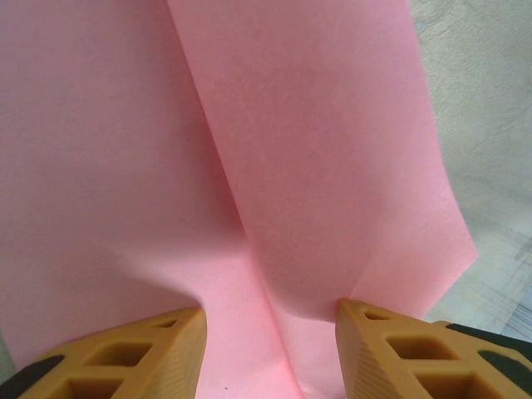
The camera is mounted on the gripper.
### Is the pink paper at (122,232) less than 0.068 m from where the fingers end? Reply YES or NO.
YES

